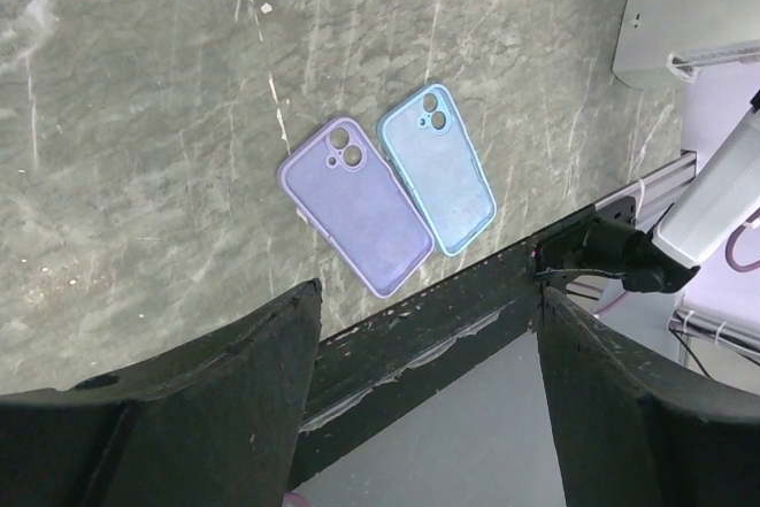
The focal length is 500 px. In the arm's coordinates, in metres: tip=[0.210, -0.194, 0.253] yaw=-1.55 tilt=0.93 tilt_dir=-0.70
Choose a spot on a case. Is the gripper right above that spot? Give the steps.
Case: pixel (351, 198)
Spot straight below the gripper: (196, 194)
Offset right in the picture ≈ 0.114 m
Offset up in the picture ≈ -0.014 m
Picture right, in the arm's axes = (cos(yaw), sin(yaw)) = (cos(-1.55), sin(-1.55)) = (0.021, -1.000)
Picture up, in the arm's axes = (-sin(yaw), cos(yaw)) = (1.000, 0.021)
Move = offset right × picture right + offset up × picture up = 0.114 × (0.021, -1.000) + (-0.014) × (1.000, 0.021) = (-0.012, -0.114) m
Goal = tip + move = (0.210, -0.194) + (-0.012, -0.114) = (0.198, -0.308) m
Length of the move = √((-0.012)² + (-0.114)²) = 0.115 m
Lined up (within 0.02 m)? 0.115 ≥ 0.02, so no
